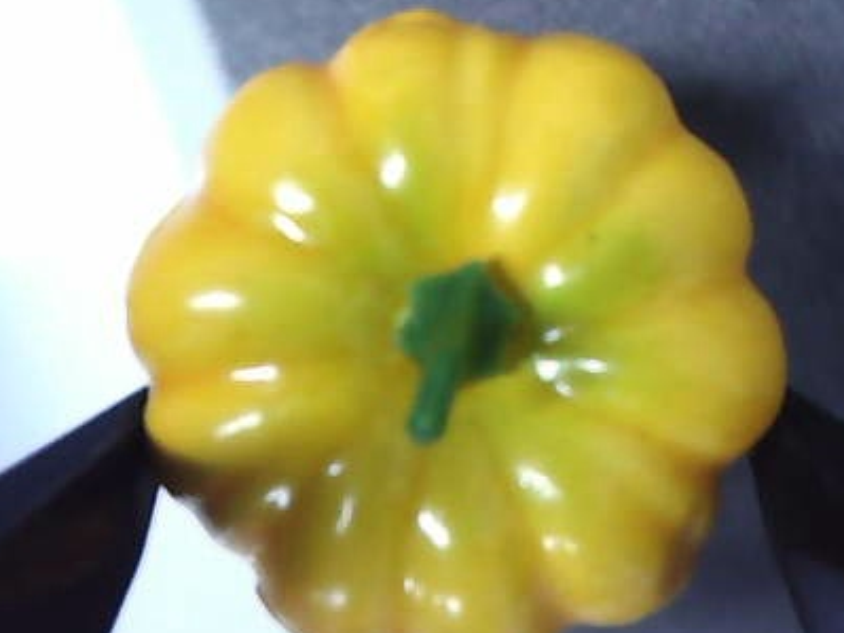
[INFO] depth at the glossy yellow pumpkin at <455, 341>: 8.9 cm
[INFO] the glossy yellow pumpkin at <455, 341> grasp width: 6.7 cm
